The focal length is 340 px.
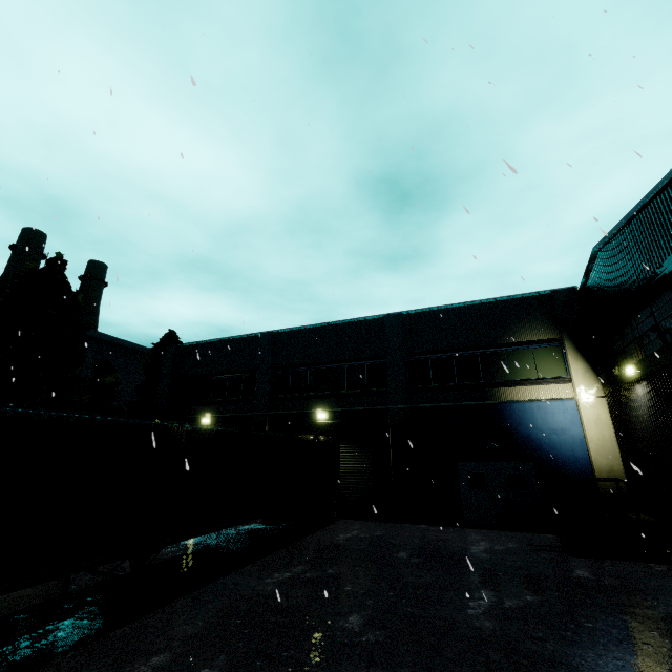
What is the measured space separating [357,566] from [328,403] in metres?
9.43

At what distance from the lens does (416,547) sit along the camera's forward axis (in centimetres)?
1118

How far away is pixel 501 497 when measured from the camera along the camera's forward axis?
46.6 ft

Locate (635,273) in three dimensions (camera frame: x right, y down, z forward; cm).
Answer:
(951, -198, 1066)

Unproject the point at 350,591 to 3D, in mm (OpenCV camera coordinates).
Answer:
(322, 5805, 7629)

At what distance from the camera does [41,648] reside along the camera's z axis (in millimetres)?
5414

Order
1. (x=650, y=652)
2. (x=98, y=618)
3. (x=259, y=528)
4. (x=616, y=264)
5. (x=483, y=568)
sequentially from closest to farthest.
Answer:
(x=650, y=652) → (x=98, y=618) → (x=483, y=568) → (x=616, y=264) → (x=259, y=528)

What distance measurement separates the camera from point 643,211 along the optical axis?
387 inches

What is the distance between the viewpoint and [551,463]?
45.4ft

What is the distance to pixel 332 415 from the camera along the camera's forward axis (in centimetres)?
1800

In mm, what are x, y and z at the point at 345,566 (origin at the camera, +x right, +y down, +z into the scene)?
(277, 6393, 9320)

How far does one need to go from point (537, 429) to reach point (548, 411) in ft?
3.14

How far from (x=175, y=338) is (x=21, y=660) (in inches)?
961

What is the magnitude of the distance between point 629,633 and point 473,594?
2.68 metres

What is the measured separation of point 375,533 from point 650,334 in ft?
38.3

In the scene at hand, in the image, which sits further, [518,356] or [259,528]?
[518,356]

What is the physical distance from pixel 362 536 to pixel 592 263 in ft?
46.6

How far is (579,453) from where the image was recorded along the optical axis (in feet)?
44.7

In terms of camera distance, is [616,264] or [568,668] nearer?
[568,668]

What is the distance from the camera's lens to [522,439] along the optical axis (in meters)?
14.5

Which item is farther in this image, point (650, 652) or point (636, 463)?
point (636, 463)

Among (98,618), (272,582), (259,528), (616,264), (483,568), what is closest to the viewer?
(98,618)

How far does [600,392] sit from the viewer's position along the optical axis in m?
13.8
